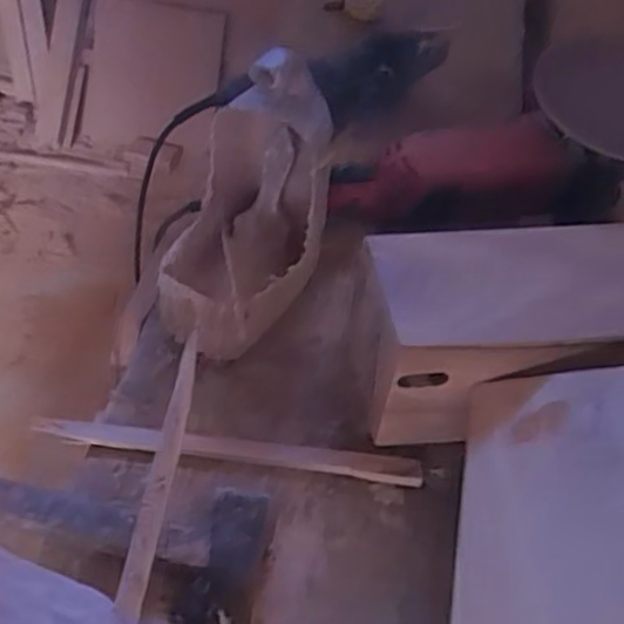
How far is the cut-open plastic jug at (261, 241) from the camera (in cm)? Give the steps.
Edges: (307, 67), (200, 354)
Real span ~ 25.1 cm
Span in pixels = sqrt((307 - 200)**2 + (354 - 67)**2) = 306 px
Focal length ~ 790 px
Distance from the camera = focal length * real span / span in pixels = 790 * 25.1 / 306 = 64.8 cm
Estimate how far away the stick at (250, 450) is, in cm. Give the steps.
Edges: (33, 425), (422, 473)
Real span ~ 29.9 cm
Span in pixels = sqrt((422 - 33)**2 + (473 - 425)**2) = 392 px
Distance from the camera = focal length * real span / span in pixels = 790 * 29.9 / 392 = 60.3 cm
